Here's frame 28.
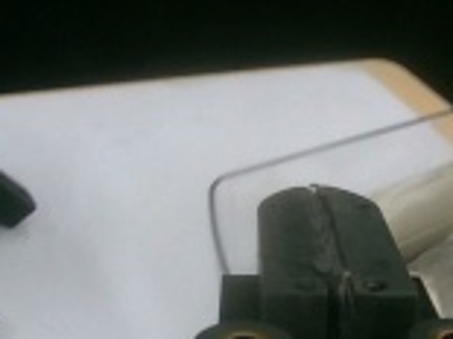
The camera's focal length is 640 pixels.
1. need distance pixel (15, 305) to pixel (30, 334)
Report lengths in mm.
20 mm.
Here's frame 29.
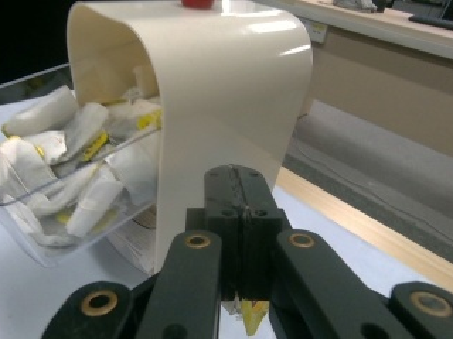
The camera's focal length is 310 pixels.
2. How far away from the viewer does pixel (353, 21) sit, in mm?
1291 mm.
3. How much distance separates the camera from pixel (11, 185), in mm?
186 mm.
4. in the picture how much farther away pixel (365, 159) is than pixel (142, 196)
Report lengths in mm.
1635 mm.
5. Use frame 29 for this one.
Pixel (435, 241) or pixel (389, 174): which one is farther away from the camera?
Pixel (389, 174).
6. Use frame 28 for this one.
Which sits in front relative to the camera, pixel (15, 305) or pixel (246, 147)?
Pixel (15, 305).
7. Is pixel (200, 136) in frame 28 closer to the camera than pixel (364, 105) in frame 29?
Yes.
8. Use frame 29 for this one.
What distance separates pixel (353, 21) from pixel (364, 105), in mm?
358 mm.
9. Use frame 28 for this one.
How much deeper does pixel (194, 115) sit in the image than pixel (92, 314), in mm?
157 mm.
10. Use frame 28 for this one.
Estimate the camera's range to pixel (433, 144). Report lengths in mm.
477 mm.
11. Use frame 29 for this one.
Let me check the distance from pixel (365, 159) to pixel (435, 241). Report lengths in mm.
585 mm.
